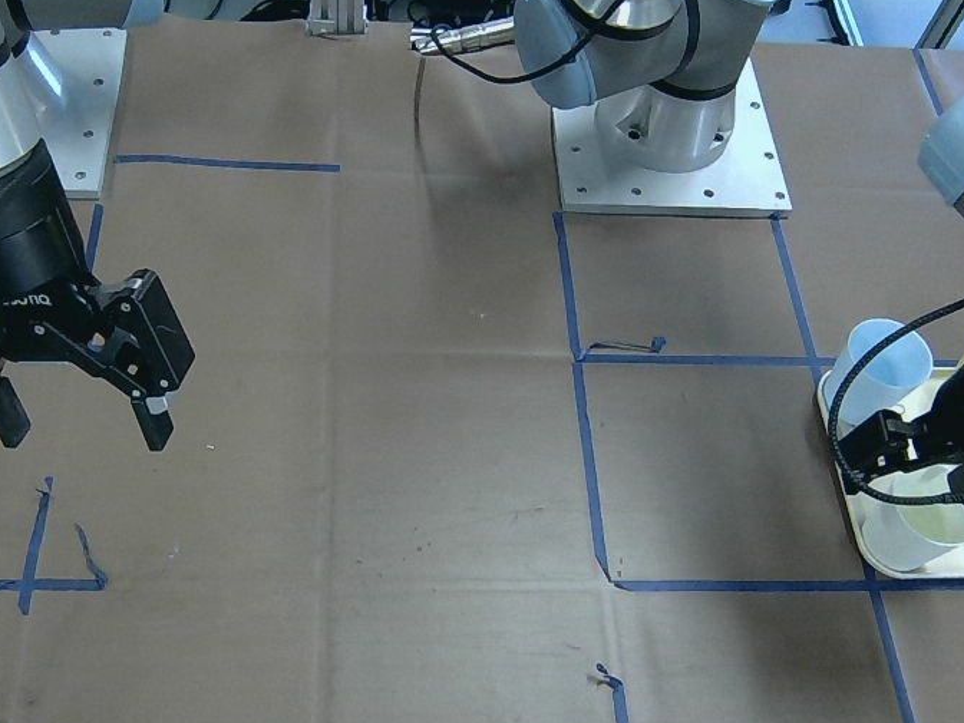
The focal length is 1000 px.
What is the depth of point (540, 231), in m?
1.053
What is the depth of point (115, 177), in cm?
107.5
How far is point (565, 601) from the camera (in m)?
0.857
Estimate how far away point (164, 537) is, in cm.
86.7
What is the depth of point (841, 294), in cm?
103.6
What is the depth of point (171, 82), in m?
1.145
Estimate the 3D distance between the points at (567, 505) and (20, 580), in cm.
47.7
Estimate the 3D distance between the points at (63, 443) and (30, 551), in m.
0.106
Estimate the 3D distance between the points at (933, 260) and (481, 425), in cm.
53.5
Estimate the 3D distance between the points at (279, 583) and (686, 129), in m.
0.646
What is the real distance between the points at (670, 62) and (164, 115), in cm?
54.8
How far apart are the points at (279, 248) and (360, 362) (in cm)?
16.6
